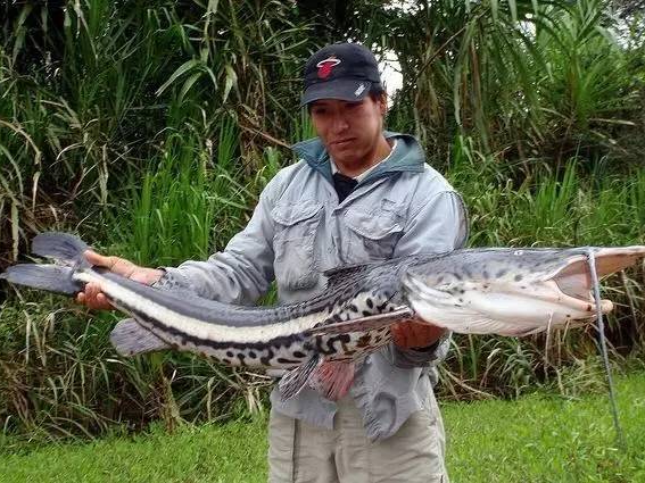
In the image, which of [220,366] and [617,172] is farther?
[617,172]

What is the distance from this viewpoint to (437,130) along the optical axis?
7.58 metres

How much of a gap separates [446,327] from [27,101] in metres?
5.28

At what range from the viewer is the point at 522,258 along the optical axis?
202 centimetres

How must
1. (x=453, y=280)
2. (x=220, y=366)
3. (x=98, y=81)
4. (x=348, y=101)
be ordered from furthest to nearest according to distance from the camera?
1. (x=98, y=81)
2. (x=220, y=366)
3. (x=348, y=101)
4. (x=453, y=280)

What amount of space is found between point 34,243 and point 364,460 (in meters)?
1.30

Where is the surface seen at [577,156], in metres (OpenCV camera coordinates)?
(2.32, -0.78, 7.87)

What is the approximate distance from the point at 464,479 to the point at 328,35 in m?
4.86

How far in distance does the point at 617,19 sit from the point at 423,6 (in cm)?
293

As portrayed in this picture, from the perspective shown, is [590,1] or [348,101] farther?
[590,1]

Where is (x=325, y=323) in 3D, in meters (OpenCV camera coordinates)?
(0.01, 0.22, 2.38)

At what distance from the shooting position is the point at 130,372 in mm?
5569

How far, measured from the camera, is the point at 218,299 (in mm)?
2797

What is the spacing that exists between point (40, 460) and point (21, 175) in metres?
2.19

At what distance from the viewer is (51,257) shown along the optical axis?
2.85 meters

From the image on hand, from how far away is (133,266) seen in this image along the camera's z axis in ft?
9.57

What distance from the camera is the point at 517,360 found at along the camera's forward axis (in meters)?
6.12

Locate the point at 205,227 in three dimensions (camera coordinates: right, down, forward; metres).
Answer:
(-0.78, -0.09, 5.76)

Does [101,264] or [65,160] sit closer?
[101,264]

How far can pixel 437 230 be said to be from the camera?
2442 mm

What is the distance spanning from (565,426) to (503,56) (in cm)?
395

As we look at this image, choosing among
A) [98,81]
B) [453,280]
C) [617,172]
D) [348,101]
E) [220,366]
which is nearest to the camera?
[453,280]

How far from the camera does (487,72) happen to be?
748 cm
